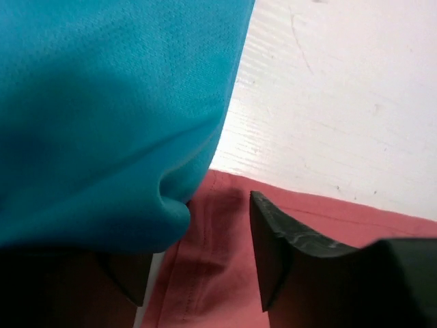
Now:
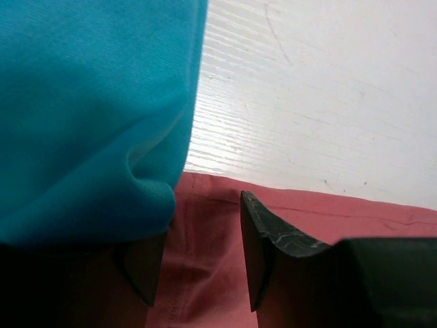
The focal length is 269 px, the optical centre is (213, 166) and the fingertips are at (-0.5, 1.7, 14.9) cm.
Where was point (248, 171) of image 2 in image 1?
[266, 172]
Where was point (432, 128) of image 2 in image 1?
out of view
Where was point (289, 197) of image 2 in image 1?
[304, 200]
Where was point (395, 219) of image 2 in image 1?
[402, 228]
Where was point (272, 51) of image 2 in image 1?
[295, 60]
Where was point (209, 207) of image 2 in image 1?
[226, 205]
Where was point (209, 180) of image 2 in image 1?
[229, 179]
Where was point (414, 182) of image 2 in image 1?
[421, 194]
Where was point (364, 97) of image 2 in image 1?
[379, 109]
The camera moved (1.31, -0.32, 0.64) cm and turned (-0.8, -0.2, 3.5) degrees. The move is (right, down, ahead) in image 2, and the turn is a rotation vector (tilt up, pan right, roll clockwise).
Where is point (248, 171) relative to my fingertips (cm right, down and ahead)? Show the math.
Match in image 1: (266, 172)
Lens distortion: small
With the camera's turn undone = (266, 172) rotated by (0.8, 0.2, -3.5) degrees = (267, 165)
Shift in x = 267 - 248 = 19 px
Pixels from centre = 267 - 213 = 54 px
Depth = (focal length × move right - pixels from centre × move ahead) / shift = (269 × 1.31 - 54 × 0.64) / 19 = (352.39 - 34.56) / 19 = 317.83 / 19 = 16.7 cm
Right of the camera = (x - centre x) × depth / focal length = (248 - 213) × 16.7 / 269 = 2.2 cm
Down from the camera = (y - centre y) × depth / focal length = (171 - 166) × 16.7 / 269 = 0.3 cm
Offset = (right, down, depth) - fingertips = (2.2, 0.3, 16.7) - (-0.5, 1.7, 14.9) = (2.7, -1.4, 1.8) cm
Would the fingertips close on that exact spot? no
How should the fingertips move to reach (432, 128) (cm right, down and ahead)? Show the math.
Match in image 1: out of view, so can't triangulate
Depth ≈ 21.9 cm
Right of the camera ≈ 18.1 cm
Down from the camera ≈ -3.1 cm
Offset = (right, down, depth) - fingertips = (18.1, -3.1, 21.9) - (-0.5, 1.7, 14.9) = (18.6, -4.8, 7.0) cm
Would the fingertips close on that exact spot? no
